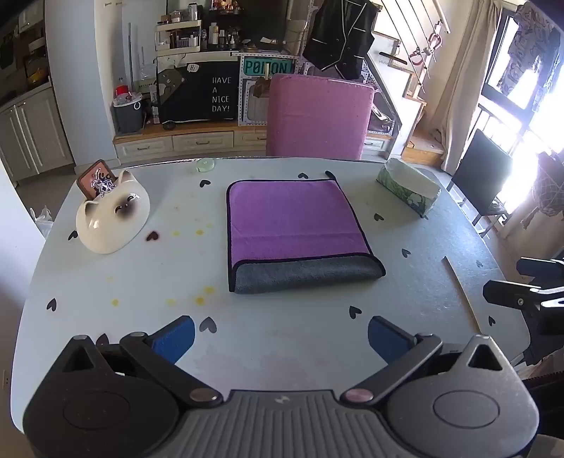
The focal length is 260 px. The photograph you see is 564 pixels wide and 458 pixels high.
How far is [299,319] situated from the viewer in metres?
0.43

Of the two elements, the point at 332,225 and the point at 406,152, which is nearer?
the point at 332,225

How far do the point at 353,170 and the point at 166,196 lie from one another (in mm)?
524

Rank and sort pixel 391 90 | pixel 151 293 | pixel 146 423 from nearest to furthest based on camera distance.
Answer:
pixel 146 423
pixel 151 293
pixel 391 90

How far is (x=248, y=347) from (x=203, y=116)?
1894 mm

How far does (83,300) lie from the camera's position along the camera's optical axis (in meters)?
0.39

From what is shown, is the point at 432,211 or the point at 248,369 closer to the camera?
the point at 248,369

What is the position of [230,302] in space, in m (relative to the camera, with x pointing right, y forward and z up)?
(-0.086, 0.434, -0.077)

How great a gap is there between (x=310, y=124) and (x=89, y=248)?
1.60 metres

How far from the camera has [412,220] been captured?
628mm

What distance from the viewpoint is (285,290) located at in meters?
0.46

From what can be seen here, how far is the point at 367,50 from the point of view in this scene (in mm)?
1342

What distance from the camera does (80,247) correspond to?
1.484ft

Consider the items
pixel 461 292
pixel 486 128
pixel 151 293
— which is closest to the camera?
pixel 151 293

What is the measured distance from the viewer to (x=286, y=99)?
1.47 meters

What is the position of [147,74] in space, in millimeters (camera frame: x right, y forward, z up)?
(-1143, 1629, 1560)

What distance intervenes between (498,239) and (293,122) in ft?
6.96

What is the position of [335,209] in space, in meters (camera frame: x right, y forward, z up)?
(0.128, 0.603, 0.112)

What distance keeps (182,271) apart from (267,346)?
0.676 ft

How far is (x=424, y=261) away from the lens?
54.6 cm

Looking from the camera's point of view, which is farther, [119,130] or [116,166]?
[116,166]

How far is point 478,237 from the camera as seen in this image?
0.63 meters

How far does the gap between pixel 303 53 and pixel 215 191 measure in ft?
4.86
